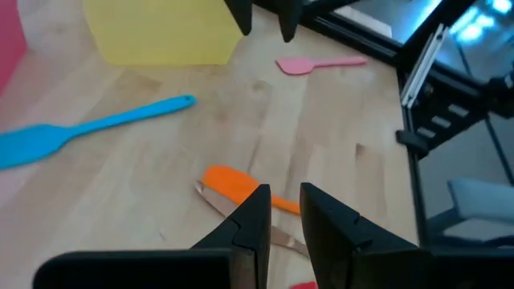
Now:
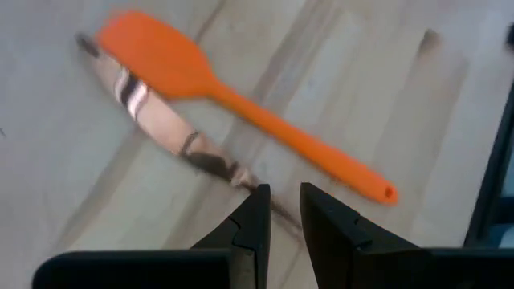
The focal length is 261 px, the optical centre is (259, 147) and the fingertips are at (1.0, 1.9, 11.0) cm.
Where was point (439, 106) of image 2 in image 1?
[377, 181]
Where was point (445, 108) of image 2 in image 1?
[380, 181]
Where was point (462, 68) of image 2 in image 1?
[380, 159]
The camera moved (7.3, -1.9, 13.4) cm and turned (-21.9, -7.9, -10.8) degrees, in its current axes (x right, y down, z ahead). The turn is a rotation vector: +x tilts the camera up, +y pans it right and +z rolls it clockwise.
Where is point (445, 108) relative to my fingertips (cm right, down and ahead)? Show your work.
Same point in image 1: (380, 181)
Lens distortion: small
With the camera's turn undone = (380, 181) rotated by (21.9, 7.9, 10.8) degrees = (428, 107)
Shift in x = 428 - 445 = -17 px
Pixels from centre = 428 - 259 = 169 px
Depth = (focal length * move right - pixels from centre * move ahead) / shift = (261 * 7.3 - 169 * 13.4) / (-17) = (1905.3 - 2264.6) / (-17) = -359.3 / (-17) = 21.1 cm
Right of the camera: about 15.3 cm
Down from the camera: about -3.2 cm
From the fingertips = (right, down, depth) - fingertips = (15.3, -3.2, 21.1) - (1.0, 1.9, 11.0) = (14.3, -5.1, 10.1) cm
Between the fingers? no
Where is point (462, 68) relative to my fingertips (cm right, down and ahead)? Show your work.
Same point in image 1: (380, 159)
Lens distortion: small
With the camera's turn undone = (380, 159) rotated by (21.9, 7.9, 10.8) degrees = (438, 83)
Shift in x = 438 - 462 = -24 px
Pixels from centre = 438 - 259 = 179 px
Depth = (focal length * move right - pixels from centre * move ahead) / shift = (261 * 7.3 - 179 * 13.4) / (-24) = (1905.3 - 2398.6) / (-24) = -493.3 / (-24) = 20.6 cm
Right of the camera: about 16.3 cm
Down from the camera: about -6.3 cm
From the fingertips = (right, down, depth) - fingertips = (16.3, -6.3, 20.6) - (1.0, 1.9, 11.0) = (15.3, -8.2, 9.6) cm
Between the fingers? no
